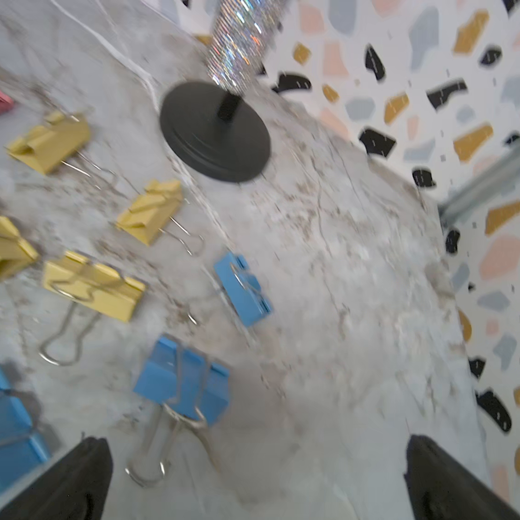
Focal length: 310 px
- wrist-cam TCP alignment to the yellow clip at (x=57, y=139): left: 5.5 in, up: 2.8 in
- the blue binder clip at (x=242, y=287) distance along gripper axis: 5.3 in
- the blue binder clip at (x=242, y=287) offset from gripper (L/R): left: 0.5 in
